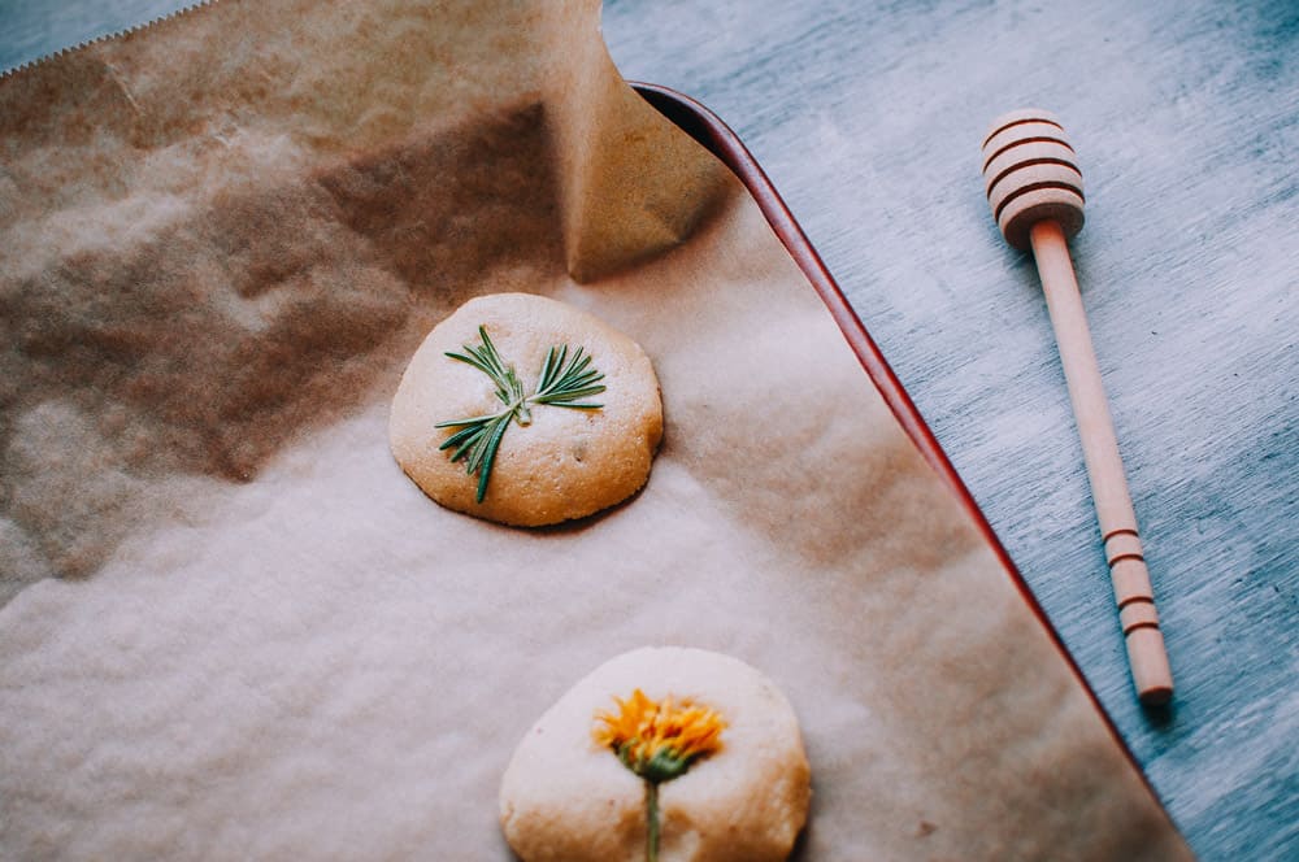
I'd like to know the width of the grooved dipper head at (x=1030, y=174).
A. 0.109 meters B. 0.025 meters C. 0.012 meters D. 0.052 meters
B
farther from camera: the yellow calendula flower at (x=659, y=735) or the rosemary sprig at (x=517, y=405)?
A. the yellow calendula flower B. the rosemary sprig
B
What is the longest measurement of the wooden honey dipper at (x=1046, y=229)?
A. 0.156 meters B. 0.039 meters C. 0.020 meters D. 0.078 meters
A
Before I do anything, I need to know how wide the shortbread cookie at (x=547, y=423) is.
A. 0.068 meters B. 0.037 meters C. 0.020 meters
A
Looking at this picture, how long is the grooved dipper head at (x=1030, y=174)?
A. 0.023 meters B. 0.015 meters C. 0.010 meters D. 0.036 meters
D
